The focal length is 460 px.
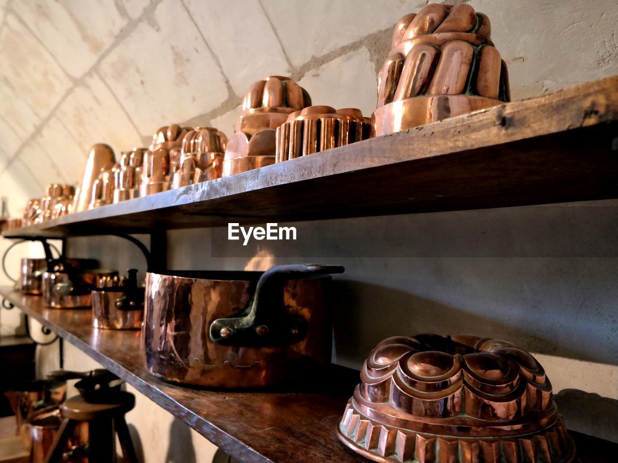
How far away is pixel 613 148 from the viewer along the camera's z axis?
276mm

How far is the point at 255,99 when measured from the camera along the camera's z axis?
68 cm

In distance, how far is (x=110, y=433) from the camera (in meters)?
1.30

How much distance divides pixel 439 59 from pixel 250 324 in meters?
0.38

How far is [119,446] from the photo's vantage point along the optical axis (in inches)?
75.0

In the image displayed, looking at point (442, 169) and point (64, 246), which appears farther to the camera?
point (64, 246)

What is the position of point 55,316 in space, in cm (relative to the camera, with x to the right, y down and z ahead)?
(-76, 26, 139)

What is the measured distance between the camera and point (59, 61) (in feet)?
5.69

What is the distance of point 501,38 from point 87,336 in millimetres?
1020

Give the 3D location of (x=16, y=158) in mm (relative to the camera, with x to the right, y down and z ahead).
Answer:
(-1983, -497, 3151)

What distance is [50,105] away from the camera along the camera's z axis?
207cm

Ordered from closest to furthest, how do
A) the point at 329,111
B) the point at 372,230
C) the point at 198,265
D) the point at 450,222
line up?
the point at 329,111 < the point at 450,222 < the point at 372,230 < the point at 198,265

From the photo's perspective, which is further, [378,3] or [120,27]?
[120,27]

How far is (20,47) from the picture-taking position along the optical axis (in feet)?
6.03

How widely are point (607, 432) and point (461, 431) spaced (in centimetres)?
23

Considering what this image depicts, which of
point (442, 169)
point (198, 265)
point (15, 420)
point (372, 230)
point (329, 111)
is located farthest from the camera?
point (15, 420)

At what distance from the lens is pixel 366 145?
366 mm

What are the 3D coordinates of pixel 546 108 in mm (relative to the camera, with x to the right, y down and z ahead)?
(133, -69, 255)

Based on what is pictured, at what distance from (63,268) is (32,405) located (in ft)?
2.67

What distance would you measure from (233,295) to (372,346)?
0.25m

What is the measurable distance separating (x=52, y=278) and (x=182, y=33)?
980 millimetres

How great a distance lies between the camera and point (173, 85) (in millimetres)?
1312

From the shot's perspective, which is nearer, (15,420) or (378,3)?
(378,3)
